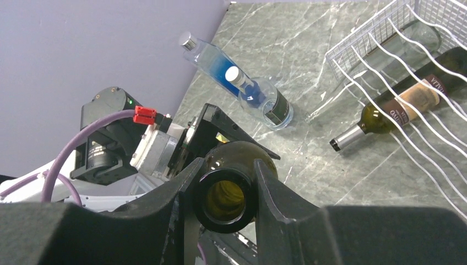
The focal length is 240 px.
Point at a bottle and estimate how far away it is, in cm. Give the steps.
Location: (265, 104)
Opposite edges: (244, 110), (271, 83)
Apparent size = √((271 − 244)² + (110 − 83)²) = 38 px
Physical size ≈ 8.8 cm
Distance from the camera = focal length × physical size / apparent size = 240 × 8.8 / 38 = 55.6 cm
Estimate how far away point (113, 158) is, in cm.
32.6
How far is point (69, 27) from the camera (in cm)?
61.9
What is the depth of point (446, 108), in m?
0.473
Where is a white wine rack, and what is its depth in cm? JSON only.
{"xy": [433, 146], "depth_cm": 46.6}
